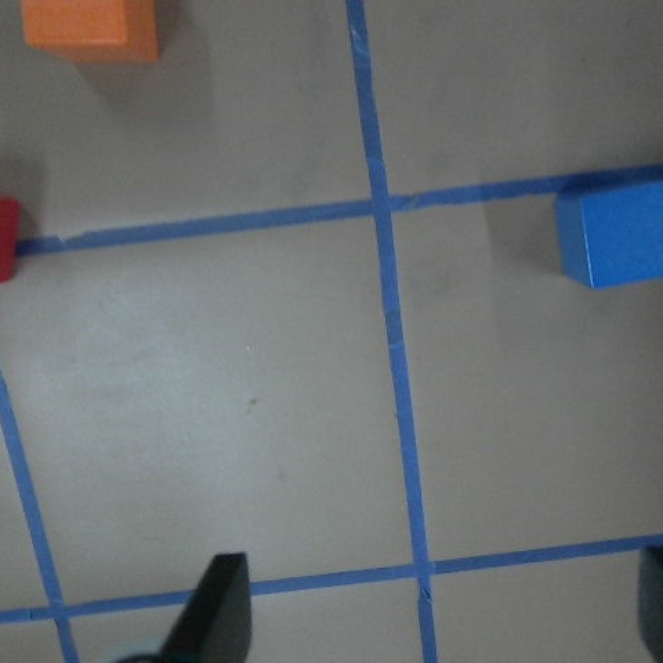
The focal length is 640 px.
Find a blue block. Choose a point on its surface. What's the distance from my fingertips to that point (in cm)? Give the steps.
Where the fingertips would meet: pixel (440, 564), depth ≈ 16.0 cm
Blue block: pixel (618, 238), depth ≈ 33.6 cm
Forward = object depth − fingertip depth = 33.6 − 16.0 = 17.6 cm
Right of the fingertips ≈ 10.7 cm
Down from the fingertips ≈ -10.8 cm
Straight-line distance = √(forward² + right² + down²) = √(17.6² + 10.7² + (-10.8)²) = 23.3 cm
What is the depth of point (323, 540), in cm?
42.7
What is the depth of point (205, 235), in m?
0.377
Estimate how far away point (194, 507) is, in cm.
41.8
